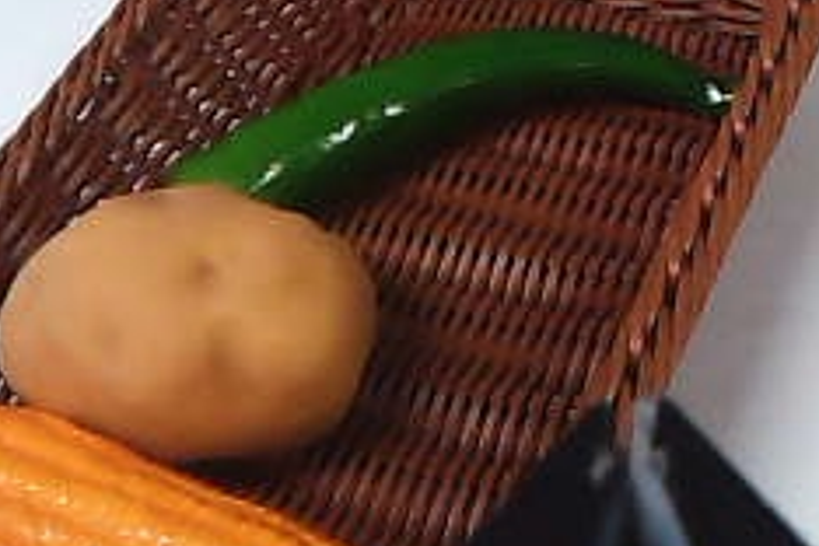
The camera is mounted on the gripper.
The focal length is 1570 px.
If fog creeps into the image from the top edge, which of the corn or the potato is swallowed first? the potato
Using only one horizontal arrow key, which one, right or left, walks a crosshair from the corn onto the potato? right
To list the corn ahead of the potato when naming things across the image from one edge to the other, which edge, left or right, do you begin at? left
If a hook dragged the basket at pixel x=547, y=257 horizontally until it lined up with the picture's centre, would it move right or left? left
